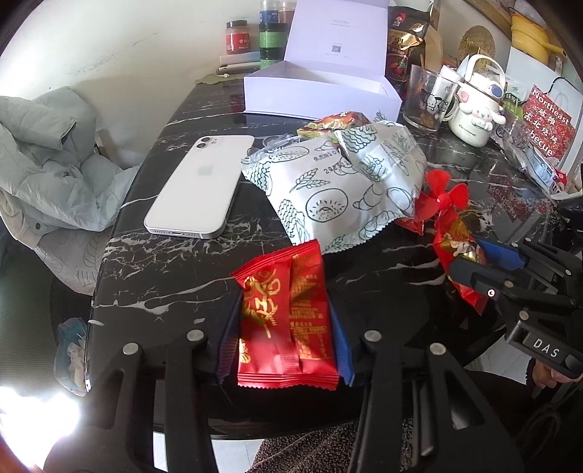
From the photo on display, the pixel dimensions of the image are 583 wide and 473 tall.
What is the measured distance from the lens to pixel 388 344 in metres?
0.07

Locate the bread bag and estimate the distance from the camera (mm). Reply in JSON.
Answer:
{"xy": [339, 189], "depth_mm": 128}

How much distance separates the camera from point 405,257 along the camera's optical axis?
149 mm

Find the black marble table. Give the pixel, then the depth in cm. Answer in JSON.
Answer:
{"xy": [175, 277], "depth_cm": 13.6}

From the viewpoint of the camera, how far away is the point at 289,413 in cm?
8.9

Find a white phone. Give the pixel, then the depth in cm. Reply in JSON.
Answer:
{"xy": [200, 186], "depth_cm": 18.2}

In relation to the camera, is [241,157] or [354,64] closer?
[241,157]

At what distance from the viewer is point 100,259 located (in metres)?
0.44

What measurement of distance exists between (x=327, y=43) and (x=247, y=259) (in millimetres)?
500

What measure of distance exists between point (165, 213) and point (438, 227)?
207 mm

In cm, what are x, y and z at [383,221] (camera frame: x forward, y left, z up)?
(13.7, -6.5, 0.8)

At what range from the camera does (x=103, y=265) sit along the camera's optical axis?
137 mm

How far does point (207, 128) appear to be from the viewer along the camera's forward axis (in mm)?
273

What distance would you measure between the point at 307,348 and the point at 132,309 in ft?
0.38

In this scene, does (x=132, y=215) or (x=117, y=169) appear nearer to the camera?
(x=132, y=215)

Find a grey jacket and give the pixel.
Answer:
[47,164]

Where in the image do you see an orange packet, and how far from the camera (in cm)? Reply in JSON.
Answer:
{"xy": [335, 124], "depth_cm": 18.3}

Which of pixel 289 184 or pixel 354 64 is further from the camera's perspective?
pixel 354 64

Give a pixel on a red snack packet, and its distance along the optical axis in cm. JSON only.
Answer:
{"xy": [288, 328], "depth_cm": 9.0}

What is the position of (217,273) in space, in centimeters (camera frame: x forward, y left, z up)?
(13.9, 4.3, -2.7)

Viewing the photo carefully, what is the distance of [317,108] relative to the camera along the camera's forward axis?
0.27 metres

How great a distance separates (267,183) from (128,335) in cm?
14.1

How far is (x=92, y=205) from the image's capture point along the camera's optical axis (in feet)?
1.51
